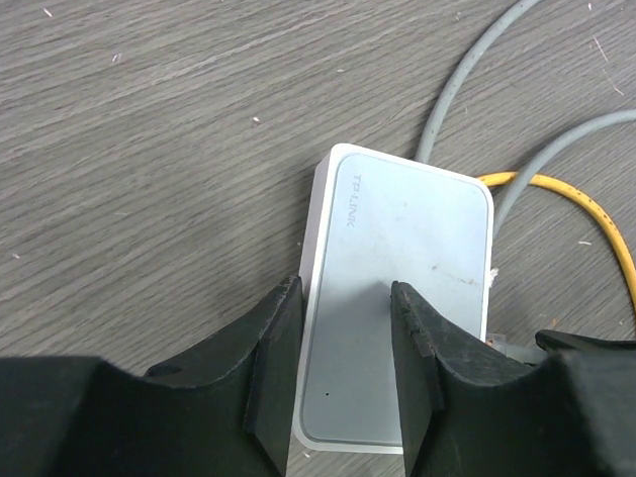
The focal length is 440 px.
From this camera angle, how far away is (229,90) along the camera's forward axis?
17.5cm

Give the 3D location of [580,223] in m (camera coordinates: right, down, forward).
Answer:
(0.143, -0.008, 0.226)

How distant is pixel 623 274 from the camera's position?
0.763 feet

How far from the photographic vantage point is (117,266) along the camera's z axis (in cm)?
16.0

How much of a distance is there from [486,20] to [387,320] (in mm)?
165

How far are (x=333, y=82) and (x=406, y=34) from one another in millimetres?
46

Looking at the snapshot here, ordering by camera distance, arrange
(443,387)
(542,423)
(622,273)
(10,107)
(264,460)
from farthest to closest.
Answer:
(622,273), (10,107), (264,460), (443,387), (542,423)

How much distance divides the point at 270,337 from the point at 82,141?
0.368 feet

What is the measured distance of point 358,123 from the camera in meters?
0.191

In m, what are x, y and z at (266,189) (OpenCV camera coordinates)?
(-0.020, -0.020, 0.177)

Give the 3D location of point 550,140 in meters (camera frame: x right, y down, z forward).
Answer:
(0.125, -0.052, 0.223)

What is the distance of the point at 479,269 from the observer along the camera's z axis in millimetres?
160

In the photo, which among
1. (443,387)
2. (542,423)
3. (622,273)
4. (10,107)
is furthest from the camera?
(622,273)

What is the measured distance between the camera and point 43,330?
153 millimetres

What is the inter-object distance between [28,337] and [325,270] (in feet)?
0.330

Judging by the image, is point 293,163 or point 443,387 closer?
point 443,387

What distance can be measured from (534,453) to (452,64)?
203 mm

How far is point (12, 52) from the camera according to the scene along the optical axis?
155mm

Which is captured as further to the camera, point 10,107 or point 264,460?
point 10,107

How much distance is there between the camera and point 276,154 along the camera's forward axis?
0.588 feet

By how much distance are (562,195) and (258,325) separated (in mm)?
194

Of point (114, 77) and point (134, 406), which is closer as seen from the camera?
point (134, 406)

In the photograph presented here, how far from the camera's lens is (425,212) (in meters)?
0.157
